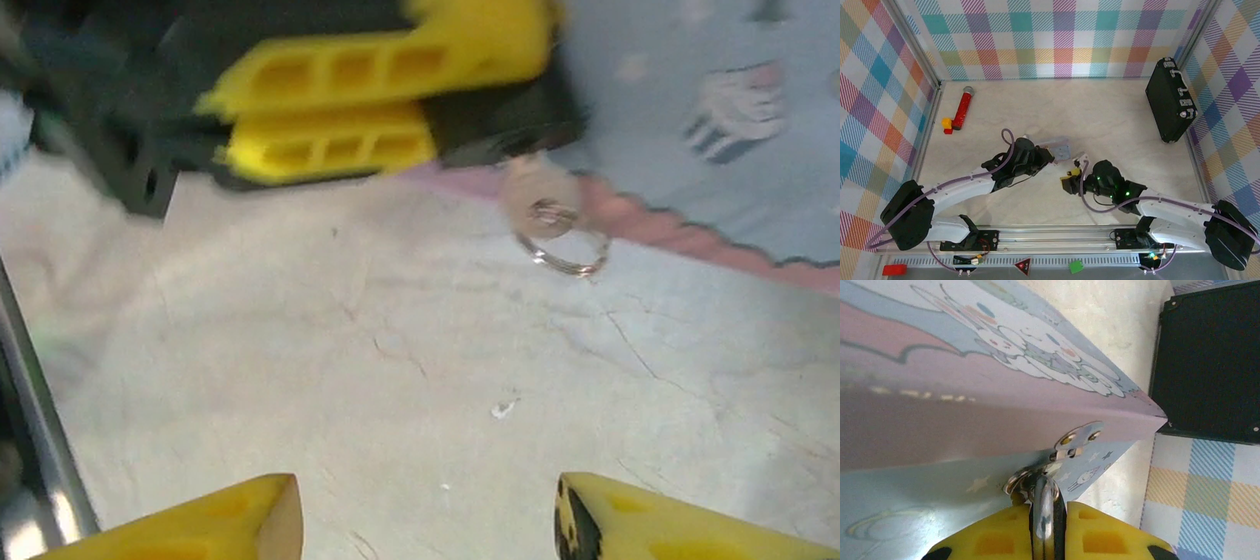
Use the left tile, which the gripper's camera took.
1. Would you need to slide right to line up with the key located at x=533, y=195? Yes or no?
Yes
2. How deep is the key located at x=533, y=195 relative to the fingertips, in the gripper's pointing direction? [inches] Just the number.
2
